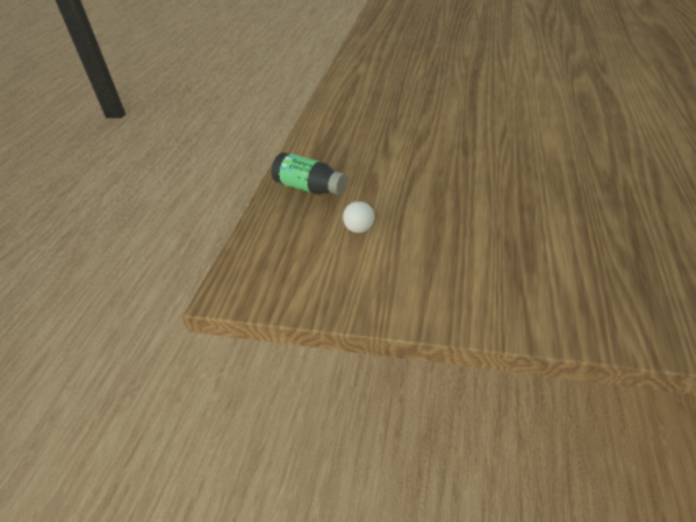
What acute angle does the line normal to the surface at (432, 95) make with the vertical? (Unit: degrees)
0°
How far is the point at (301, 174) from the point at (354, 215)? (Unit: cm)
12.2 centimeters
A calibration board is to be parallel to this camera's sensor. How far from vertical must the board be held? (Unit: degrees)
42°
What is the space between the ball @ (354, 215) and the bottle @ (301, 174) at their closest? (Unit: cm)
4.6 centimeters
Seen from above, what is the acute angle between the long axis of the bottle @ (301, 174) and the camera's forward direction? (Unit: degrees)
54°
